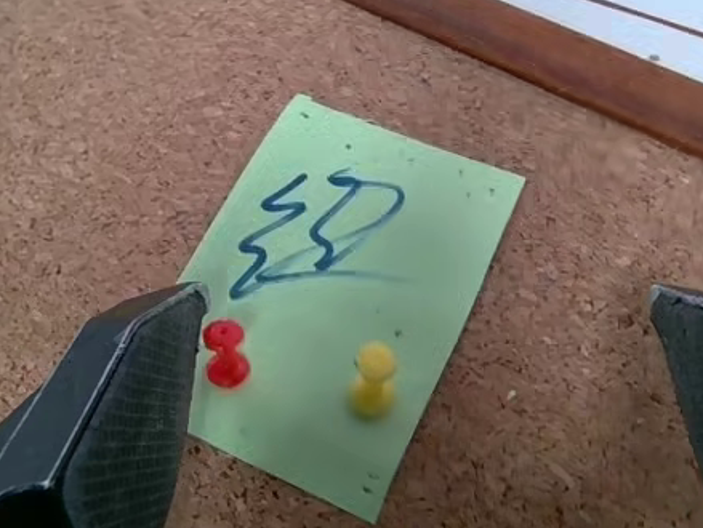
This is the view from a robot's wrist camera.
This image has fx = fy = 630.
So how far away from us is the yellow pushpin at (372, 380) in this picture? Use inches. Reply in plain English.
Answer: From the lens, the yellow pushpin at (372, 380) is about 4.1 in away.
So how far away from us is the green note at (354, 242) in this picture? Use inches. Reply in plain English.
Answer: From the lens, the green note at (354, 242) is about 4.9 in away.
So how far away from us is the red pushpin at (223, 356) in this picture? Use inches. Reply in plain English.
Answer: From the lens, the red pushpin at (223, 356) is about 4.2 in away.
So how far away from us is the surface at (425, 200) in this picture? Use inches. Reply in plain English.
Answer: From the lens, the surface at (425, 200) is about 5.1 in away.
